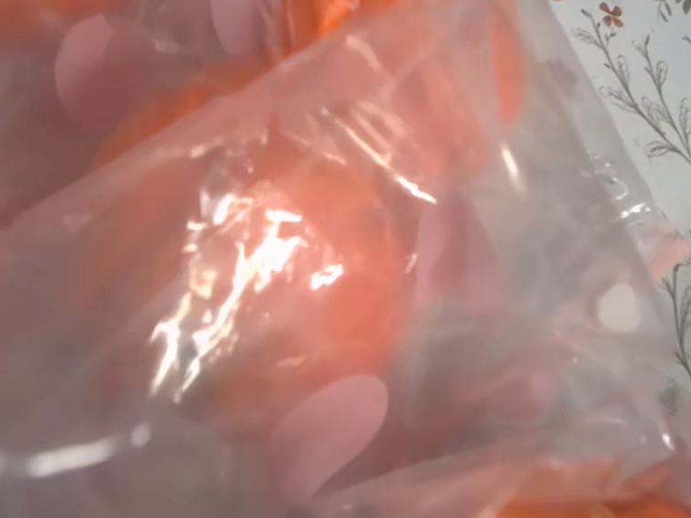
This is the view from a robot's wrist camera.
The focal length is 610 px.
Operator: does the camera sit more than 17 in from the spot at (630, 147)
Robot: No
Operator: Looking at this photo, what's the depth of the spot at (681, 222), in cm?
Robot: 22.7 cm
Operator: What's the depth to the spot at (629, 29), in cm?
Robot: 24.5 cm
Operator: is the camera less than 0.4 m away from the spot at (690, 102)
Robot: Yes
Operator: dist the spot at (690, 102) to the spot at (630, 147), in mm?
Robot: 43 mm
